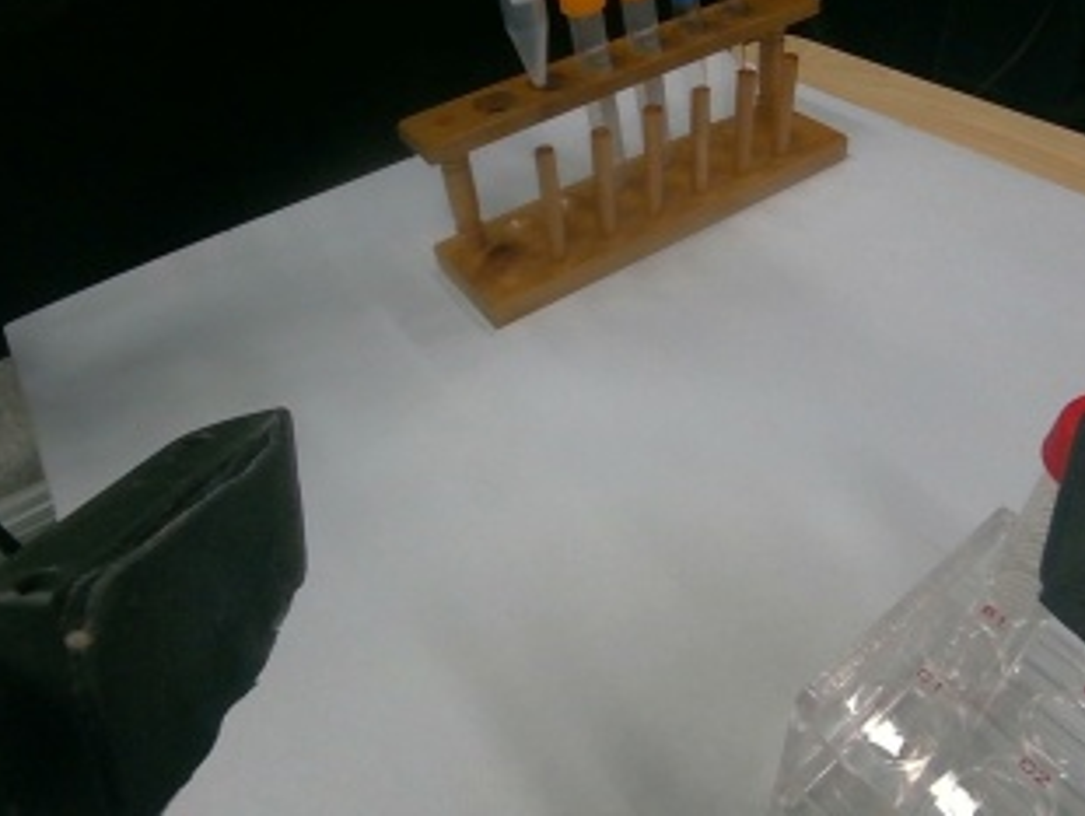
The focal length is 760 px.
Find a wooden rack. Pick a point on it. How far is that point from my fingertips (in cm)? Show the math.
Where the fingertips would meet: at (653, 439), depth ~ 11.2 cm
Wooden rack: at (519, 257), depth ~ 38.9 cm
Ahead = object depth - fingertip depth = 38.9 - 11.2 = 27.7 cm
Right of the fingertips ~ -4.6 cm
Down from the fingertips ~ -7.7 cm
Straight-line distance = sqrt(ahead**2 + right**2 + down**2) = sqrt(27.7**2 + (-4.6)**2 + (-7.7)**2) = 29.1 cm
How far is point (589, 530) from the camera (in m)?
0.29
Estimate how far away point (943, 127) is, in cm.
50.3
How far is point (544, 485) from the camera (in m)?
0.30
